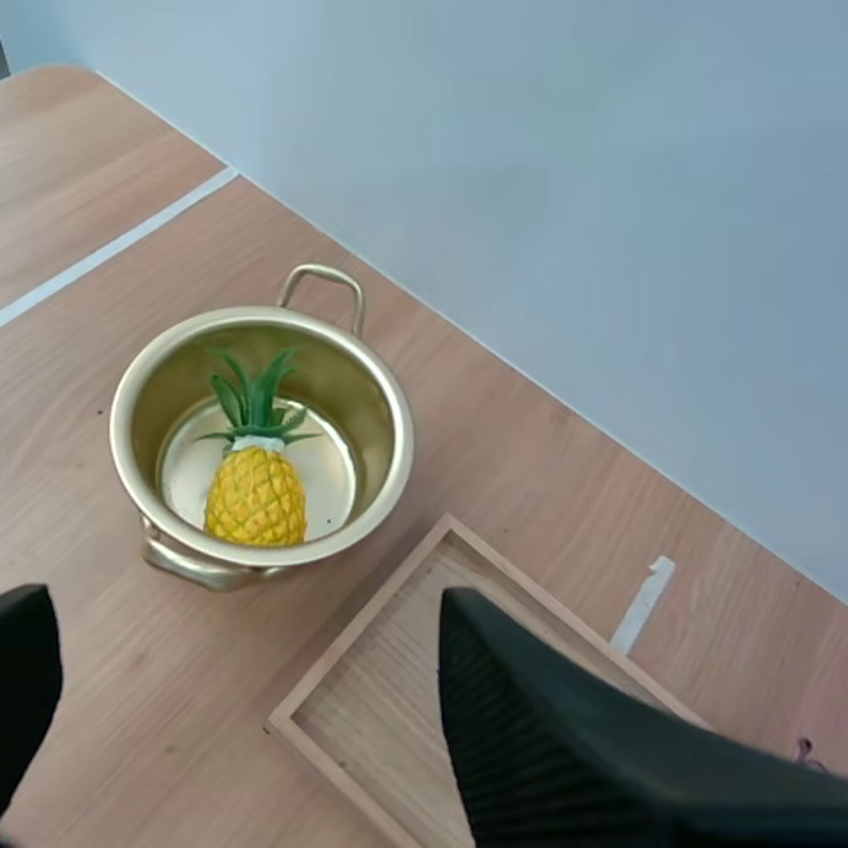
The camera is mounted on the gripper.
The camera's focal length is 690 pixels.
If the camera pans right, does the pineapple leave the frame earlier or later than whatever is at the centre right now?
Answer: earlier
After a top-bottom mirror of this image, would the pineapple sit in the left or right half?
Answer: left
